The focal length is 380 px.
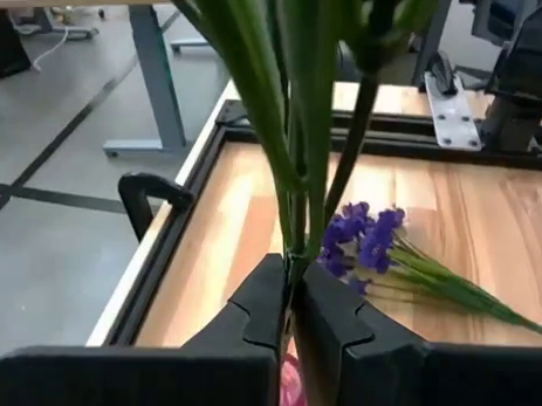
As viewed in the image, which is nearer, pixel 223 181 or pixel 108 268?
pixel 223 181

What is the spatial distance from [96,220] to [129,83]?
4.043ft

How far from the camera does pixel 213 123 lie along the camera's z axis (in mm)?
547

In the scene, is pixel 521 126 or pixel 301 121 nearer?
pixel 301 121

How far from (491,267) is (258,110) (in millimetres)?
395

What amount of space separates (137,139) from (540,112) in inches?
75.58

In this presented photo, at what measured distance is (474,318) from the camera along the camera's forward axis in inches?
13.70

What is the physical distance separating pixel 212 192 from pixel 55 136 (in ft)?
6.597

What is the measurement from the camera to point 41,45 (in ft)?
9.756

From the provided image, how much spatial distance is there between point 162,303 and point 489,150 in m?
0.428

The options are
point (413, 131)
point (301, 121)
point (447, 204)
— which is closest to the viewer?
point (301, 121)

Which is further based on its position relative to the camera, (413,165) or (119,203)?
(119,203)

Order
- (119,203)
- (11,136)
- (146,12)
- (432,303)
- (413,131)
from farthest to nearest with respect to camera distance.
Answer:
1. (11,136)
2. (119,203)
3. (146,12)
4. (413,131)
5. (432,303)

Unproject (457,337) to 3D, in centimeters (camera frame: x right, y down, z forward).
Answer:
(16.3, 11.8, 33.6)

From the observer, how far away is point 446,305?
0.358 metres

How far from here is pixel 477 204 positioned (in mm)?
445

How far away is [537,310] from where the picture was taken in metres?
0.352

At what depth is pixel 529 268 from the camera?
15.09 inches

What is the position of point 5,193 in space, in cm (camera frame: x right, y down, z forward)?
(-128.6, -4.6, 176.1)

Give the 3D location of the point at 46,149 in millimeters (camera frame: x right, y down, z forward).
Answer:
(-1227, -294, 2003)

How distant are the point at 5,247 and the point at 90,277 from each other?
451mm

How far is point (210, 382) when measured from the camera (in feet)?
0.112

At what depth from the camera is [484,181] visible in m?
0.470
